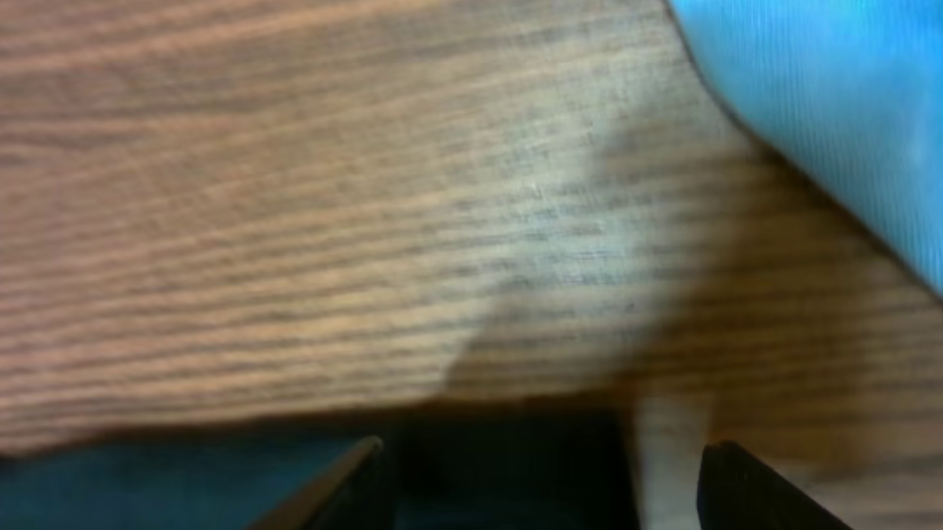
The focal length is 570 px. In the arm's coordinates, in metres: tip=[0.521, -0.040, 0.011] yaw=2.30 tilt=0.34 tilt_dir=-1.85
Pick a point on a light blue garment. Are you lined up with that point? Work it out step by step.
Light blue garment: pixel (909, 63)
Going straight down, the gripper lands at: (561, 429)
Error right in the picture ~ 0.053 m
Error up in the picture ~ 0.065 m
Picture right, in the arm's axes = (cos(yaw), sin(yaw)) = (cos(2.30), sin(2.30)) = (-0.666, 0.746)
Picture up, in the arm's axes = (-sin(yaw), cos(yaw)) = (-0.746, -0.666)
Move = error right * picture right + error up * picture up = 0.053 * (-0.666, 0.746) + 0.065 * (-0.746, -0.666) = (-0.084, -0.004) m
New position = tip + move = (0.521, -0.040) + (-0.084, -0.004) = (0.437, -0.044) m
Length of the move = sqrt((-0.084)**2 + (-0.004)**2) = 0.084 m
Lined up (within 0.02 m)? 0.084 >= 0.02, so no
